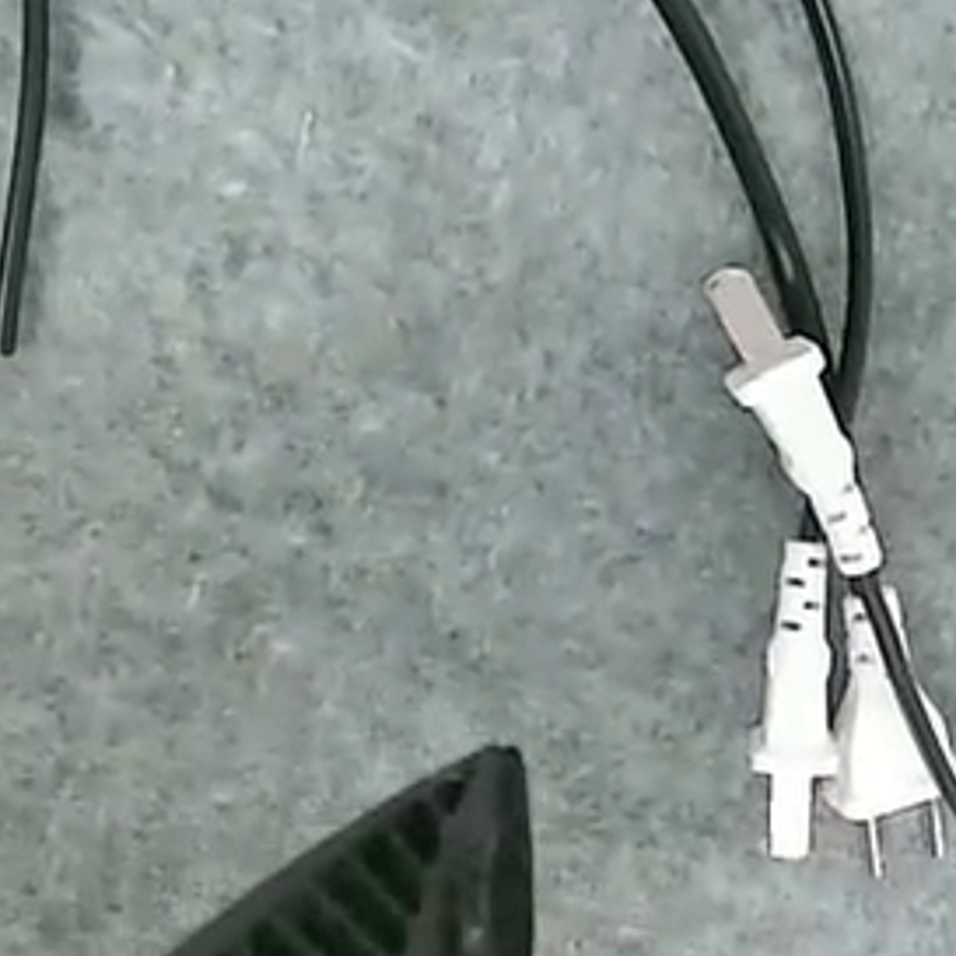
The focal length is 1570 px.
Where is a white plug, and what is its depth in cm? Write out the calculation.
Position in the image: (796, 751)
Opposite edges: (796, 541), (796, 859)
Size in the image = 859 - 541 = 318 px
True size ~ 5.4 cm
Depth = focal length * true size / size in the image = 1570 * 5.4 / 318 = 26.7 cm
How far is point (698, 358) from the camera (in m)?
0.264
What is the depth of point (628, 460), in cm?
26.4
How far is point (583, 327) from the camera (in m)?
0.257
